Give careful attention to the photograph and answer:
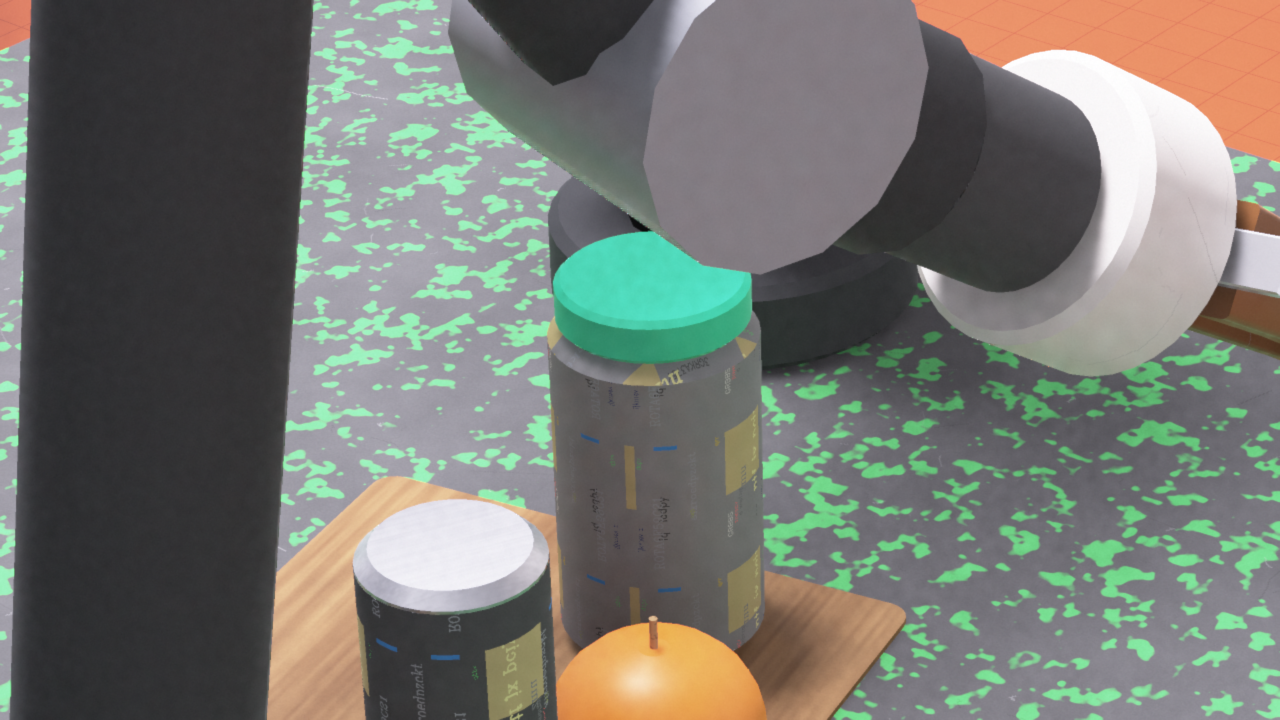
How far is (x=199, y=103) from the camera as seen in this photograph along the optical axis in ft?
2.244

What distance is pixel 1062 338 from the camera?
839 millimetres

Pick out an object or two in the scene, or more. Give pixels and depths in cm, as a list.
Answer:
- jar [656, 442]: 108.5 cm

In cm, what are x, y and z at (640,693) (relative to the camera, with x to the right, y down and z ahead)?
(0.0, 9.6, 102.9)

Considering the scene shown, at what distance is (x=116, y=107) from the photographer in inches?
26.93

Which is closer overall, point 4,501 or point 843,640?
point 843,640

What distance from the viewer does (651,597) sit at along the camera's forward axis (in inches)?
43.86

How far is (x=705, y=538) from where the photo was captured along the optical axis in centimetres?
110.7

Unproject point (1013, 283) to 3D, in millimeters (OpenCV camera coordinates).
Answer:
(88, -18, 836)

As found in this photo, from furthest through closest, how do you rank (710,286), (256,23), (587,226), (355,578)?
(587,226)
(710,286)
(355,578)
(256,23)

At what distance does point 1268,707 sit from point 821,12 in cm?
45.0

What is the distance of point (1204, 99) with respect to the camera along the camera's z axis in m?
3.106

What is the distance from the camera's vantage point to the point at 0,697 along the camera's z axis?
3.734 ft

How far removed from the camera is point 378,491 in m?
1.235

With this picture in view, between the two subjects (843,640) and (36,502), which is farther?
(843,640)

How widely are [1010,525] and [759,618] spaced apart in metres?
0.111

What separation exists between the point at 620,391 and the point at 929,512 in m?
0.179
